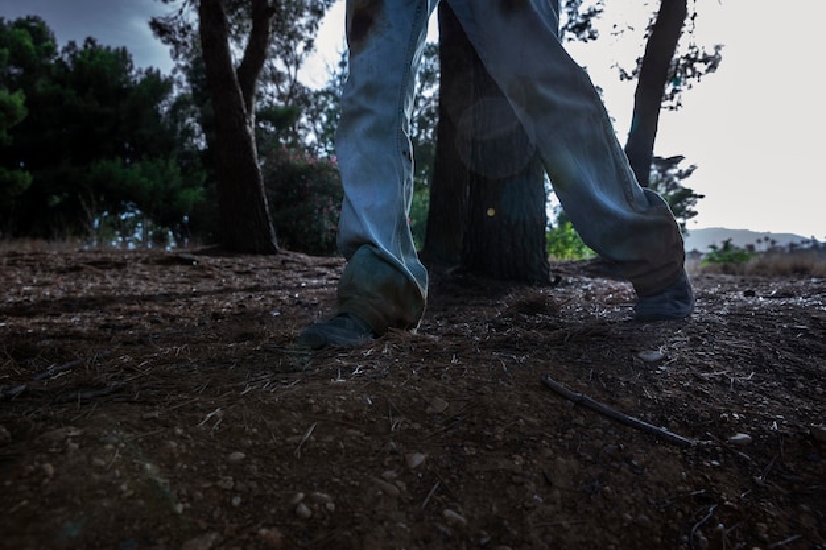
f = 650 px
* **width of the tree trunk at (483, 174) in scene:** 49 cm
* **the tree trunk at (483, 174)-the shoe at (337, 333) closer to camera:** the shoe
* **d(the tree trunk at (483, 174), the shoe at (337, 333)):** 164 cm
